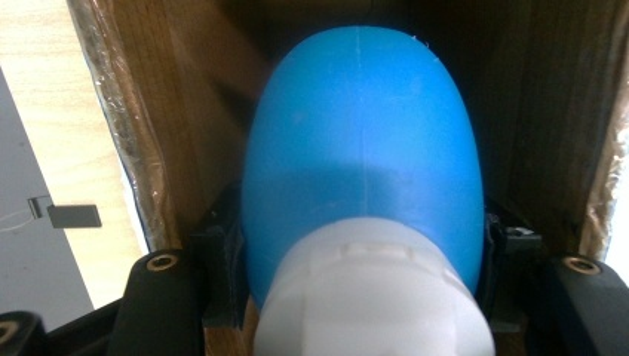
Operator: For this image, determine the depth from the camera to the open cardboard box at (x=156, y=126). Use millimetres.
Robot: 75 mm.
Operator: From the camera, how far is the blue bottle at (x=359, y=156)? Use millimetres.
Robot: 69 mm.
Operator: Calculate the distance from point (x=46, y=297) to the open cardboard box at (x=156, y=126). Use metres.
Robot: 1.426 m.
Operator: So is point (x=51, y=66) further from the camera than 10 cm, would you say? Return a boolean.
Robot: True
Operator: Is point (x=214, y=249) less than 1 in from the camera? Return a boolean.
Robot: False
